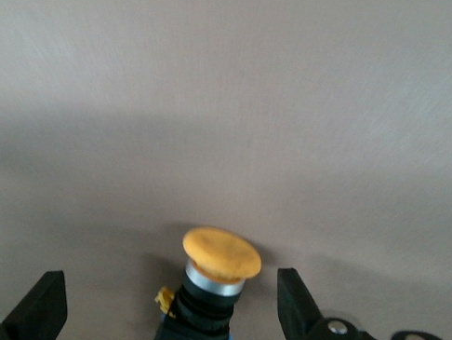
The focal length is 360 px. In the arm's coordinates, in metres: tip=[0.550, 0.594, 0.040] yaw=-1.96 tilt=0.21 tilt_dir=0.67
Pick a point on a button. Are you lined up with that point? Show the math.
Button: pixel (212, 287)
Where the gripper would land: (185, 253)
Offset right in the picture ≈ 0.018 m
Offset up in the picture ≈ -0.007 m
Picture right, in the arm's axes = (cos(yaw), sin(yaw)) = (cos(-1.96), sin(-1.96)) = (-0.379, -0.925)
Picture up, in the arm's axes = (-sin(yaw), cos(yaw)) = (0.925, -0.379)
Move = offset right × picture right + offset up × picture up = 0.018 × (-0.379, -0.925) + (-0.007) × (0.925, -0.379) = (-0.013, -0.014) m
New position = tip + move = (0.550, 0.594) + (-0.013, -0.014) = (0.537, 0.580) m
Distance to move = √((-0.013)² + (-0.014)²) = 0.019 m
Lined up (within 0.02 m)? 0.019 < 0.02, so yes
